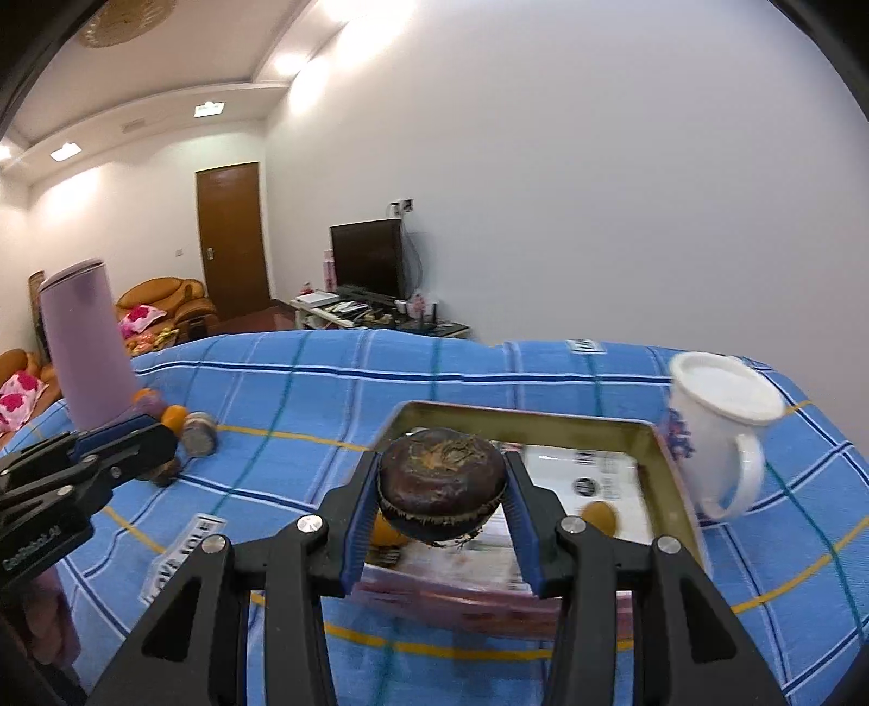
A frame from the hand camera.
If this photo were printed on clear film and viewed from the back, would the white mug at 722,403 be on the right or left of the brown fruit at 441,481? Left.
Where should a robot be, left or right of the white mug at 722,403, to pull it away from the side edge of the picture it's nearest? Left.
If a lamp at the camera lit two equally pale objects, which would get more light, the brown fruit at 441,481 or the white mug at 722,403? The brown fruit.
